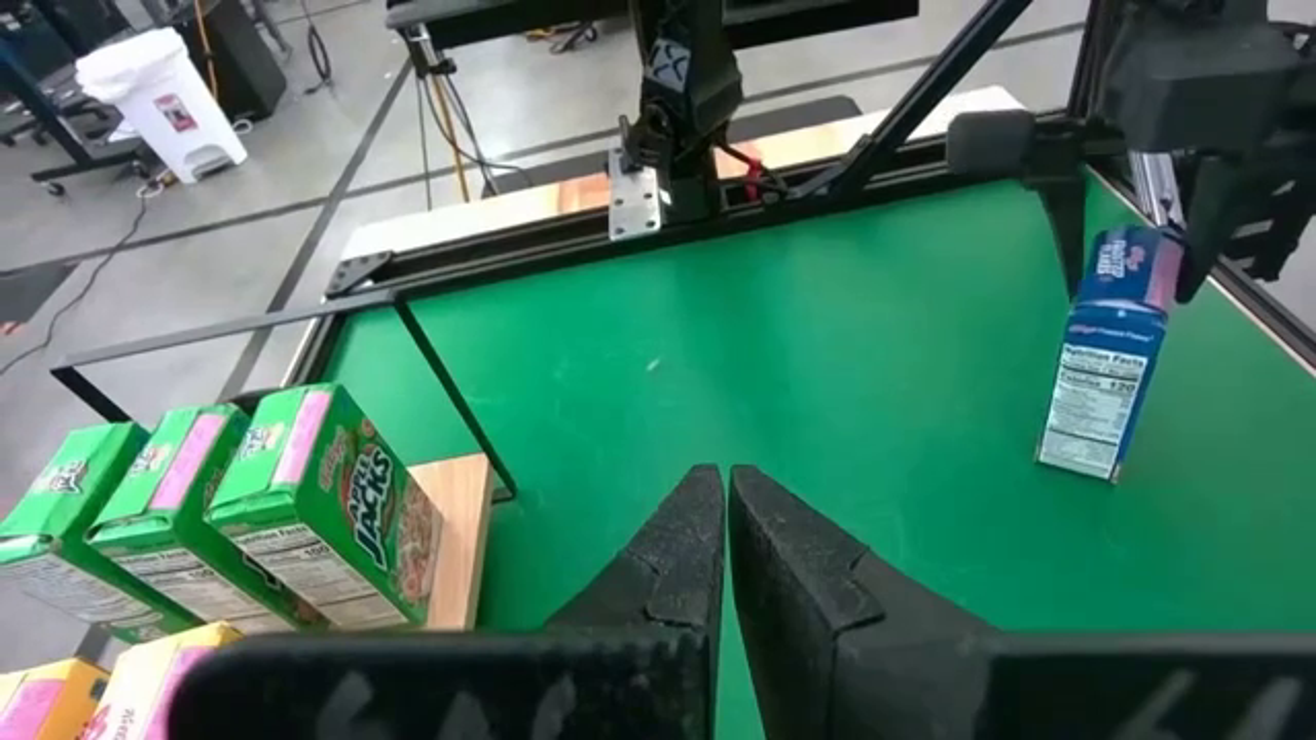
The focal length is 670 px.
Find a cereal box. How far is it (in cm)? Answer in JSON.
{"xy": [153, 535], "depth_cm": 28.2}
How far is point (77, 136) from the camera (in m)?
3.479
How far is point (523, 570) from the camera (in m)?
0.420
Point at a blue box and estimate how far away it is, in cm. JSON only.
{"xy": [1125, 288], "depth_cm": 31.7}
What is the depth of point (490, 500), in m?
0.422
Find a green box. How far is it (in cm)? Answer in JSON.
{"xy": [52, 564], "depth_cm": 28.8}
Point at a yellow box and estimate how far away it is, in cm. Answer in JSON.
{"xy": [52, 691], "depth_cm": 23.1}
